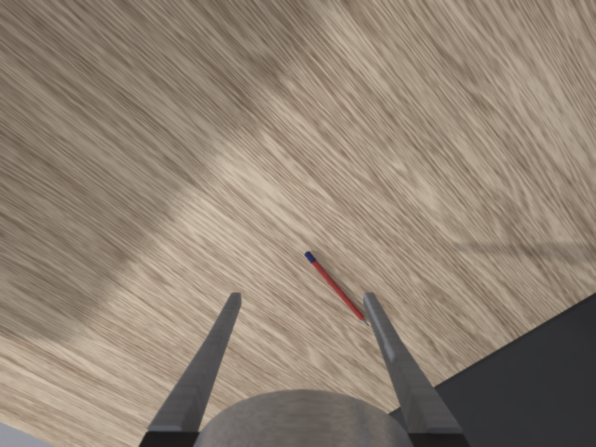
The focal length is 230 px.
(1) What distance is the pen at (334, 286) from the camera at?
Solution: Approx. 11.5 inches.
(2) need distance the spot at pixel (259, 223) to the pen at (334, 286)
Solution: Approx. 4.8 inches.
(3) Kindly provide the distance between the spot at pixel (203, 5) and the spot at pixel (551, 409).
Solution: Approx. 32.0 inches.
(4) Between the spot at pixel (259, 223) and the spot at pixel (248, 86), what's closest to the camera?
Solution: The spot at pixel (248, 86).
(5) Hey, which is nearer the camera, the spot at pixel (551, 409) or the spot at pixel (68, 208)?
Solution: The spot at pixel (68, 208).
